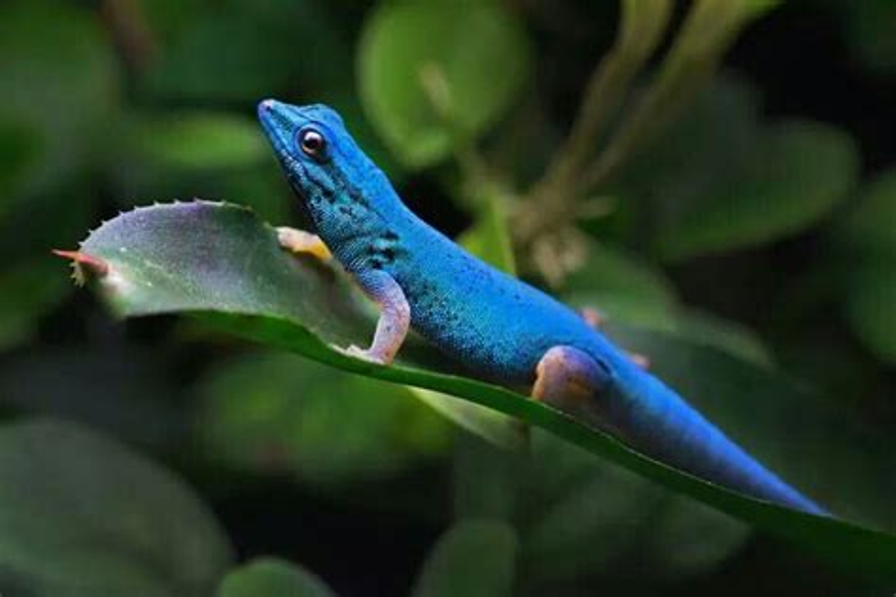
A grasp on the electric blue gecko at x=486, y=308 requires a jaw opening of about 9mm.
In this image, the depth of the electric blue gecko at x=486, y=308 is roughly 205mm.
